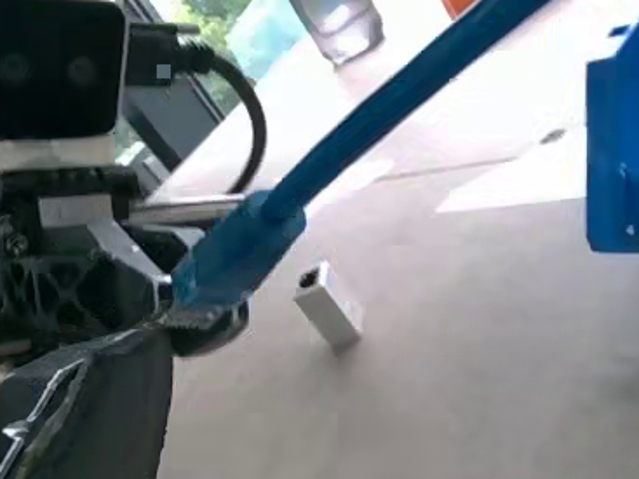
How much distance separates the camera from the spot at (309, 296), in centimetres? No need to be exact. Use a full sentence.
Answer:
From the viewpoint of this photo, the spot at (309, 296) is 32 centimetres away.
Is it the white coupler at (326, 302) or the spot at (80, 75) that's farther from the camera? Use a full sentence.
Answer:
Of the white coupler at (326, 302) and the spot at (80, 75), the one with the larger depth is the white coupler at (326, 302).
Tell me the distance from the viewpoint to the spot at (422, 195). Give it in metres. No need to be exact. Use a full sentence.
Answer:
In camera coordinates, the spot at (422, 195) has a depth of 0.40 metres.
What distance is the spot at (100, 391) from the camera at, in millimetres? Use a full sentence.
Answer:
The spot at (100, 391) lies at roughly 74 millimetres from the camera.
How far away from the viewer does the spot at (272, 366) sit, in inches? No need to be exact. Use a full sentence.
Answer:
Relative to the camera, the spot at (272, 366) sits at a depth of 13 inches.
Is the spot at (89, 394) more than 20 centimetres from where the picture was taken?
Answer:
no
